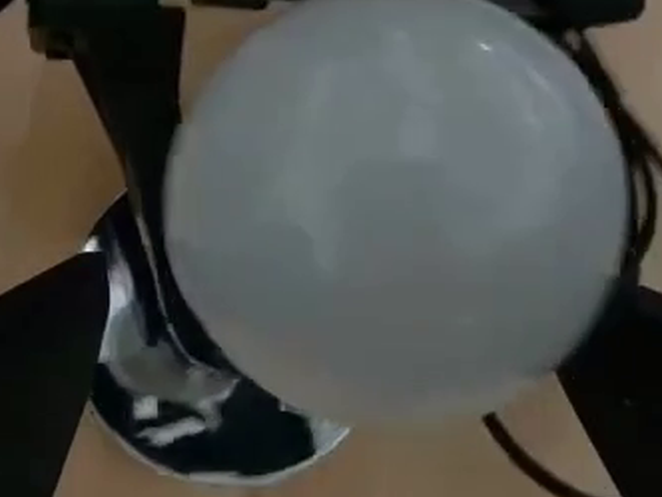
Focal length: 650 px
How much lateral travel brings the tool tip in line with the bulb at (393, 212)? Report lengths in inches. 0.3 in right.
Range to the bulb at (393, 212)? Report lengths in inches. 3.3 in.
As seen by the hand camera, should the hand move up or down to line up on the bulb at (393, 212)? Up.
